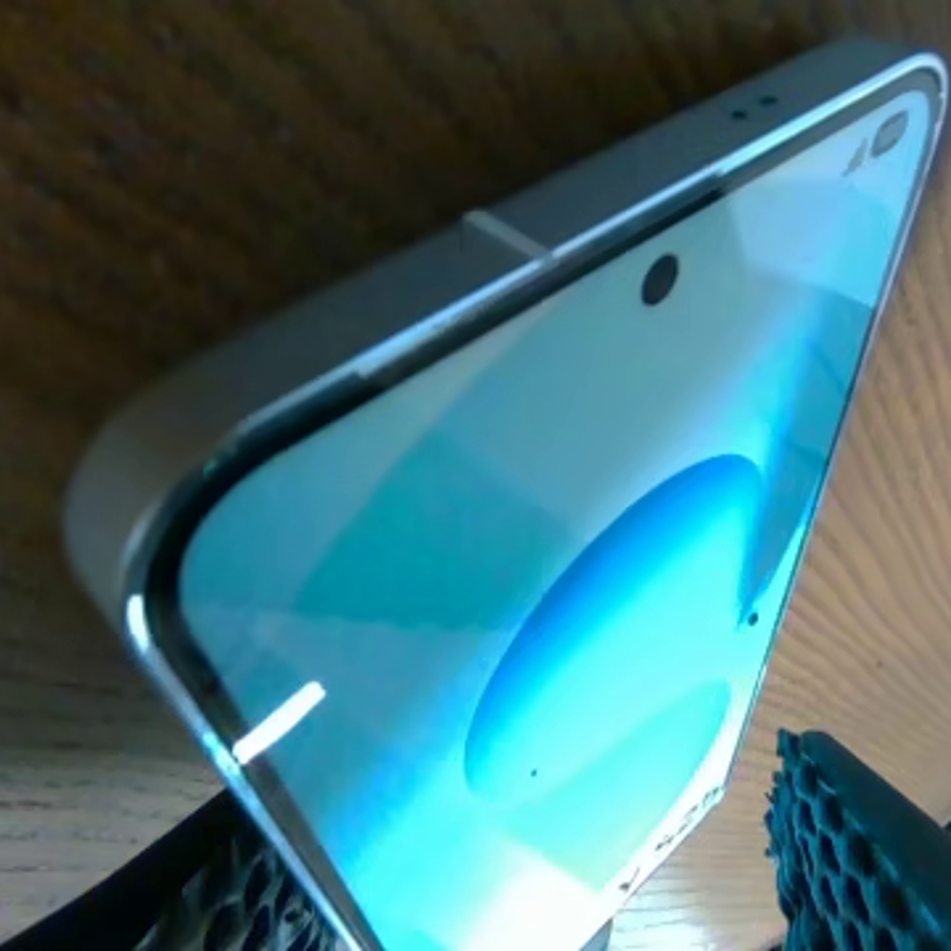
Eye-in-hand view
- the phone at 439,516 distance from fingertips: 0.050 metres
